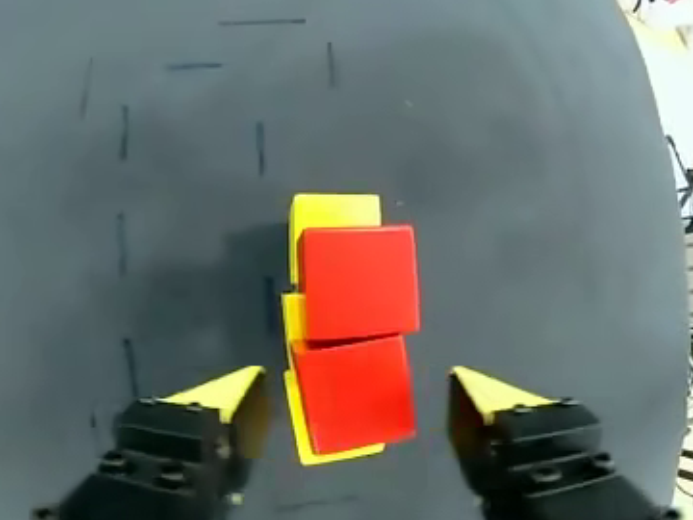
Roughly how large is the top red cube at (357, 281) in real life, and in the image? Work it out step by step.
Actual span ≈ 3.2 cm
Opposite edges: (300, 285), (416, 278)
Span in the image = sqrt((416 - 300)^2 + (285 - 278)^2) = 116 px
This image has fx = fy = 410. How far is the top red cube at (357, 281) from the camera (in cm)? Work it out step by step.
Depth = focal length * actual span / span in the image = 410 * 3.2 / 116 = 11.3 cm
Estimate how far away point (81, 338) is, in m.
0.19
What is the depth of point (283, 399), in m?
0.21
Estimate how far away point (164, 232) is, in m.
0.21
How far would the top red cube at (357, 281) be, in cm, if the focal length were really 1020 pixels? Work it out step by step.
Depth = focal length * actual span / span in the image = 1020 * 3.2 / 116 = 28.1 cm
